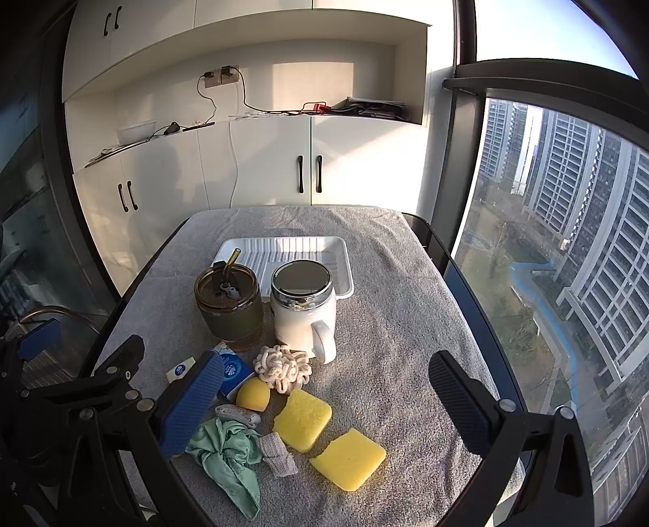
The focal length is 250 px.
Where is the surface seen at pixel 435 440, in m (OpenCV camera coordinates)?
(0.141, 0.201, 0.247)

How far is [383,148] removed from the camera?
71.6 cm

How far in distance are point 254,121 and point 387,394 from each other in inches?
31.53

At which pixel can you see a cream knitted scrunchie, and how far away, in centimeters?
(283, 368), 29.1 centimeters

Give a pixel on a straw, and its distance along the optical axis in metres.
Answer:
(231,259), 0.290 metres

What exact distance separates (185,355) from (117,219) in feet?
3.10

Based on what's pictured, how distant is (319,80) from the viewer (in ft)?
2.77

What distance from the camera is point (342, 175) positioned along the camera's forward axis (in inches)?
30.58

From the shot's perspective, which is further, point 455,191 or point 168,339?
point 455,191

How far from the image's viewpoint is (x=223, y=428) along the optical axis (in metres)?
0.23

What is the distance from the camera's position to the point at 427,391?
302mm

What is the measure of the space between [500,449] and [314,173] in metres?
0.83

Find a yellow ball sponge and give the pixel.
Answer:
(252,394)

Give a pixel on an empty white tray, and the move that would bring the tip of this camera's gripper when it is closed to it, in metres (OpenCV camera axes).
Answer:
(284, 251), offset (-0.092, -0.104, 0.426)

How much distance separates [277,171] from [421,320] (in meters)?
0.65

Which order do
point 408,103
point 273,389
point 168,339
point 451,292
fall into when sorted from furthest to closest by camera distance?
point 408,103 → point 451,292 → point 168,339 → point 273,389

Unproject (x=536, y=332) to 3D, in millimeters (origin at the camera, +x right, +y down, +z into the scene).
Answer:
(768, 184, 646)

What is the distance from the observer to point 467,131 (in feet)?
1.94

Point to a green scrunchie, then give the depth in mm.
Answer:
[227, 450], 209 mm

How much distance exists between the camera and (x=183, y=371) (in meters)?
0.29

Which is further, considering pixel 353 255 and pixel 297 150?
pixel 297 150

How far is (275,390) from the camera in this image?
306mm

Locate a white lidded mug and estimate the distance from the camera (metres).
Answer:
[304,312], 0.290 metres
